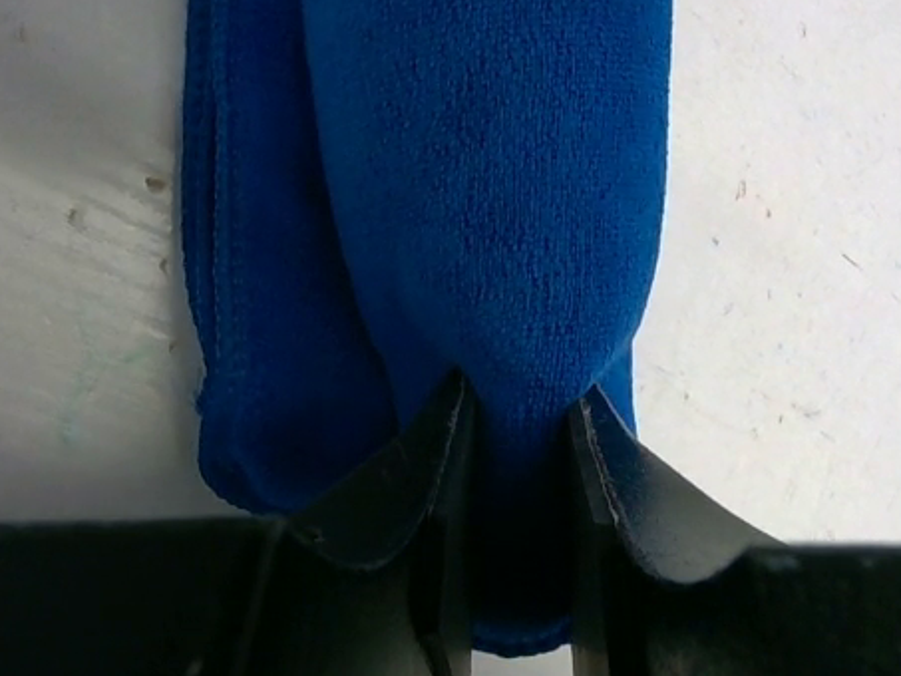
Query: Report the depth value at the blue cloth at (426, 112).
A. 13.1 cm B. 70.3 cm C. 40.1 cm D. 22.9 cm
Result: A
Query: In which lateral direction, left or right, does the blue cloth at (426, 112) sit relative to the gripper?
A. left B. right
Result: A
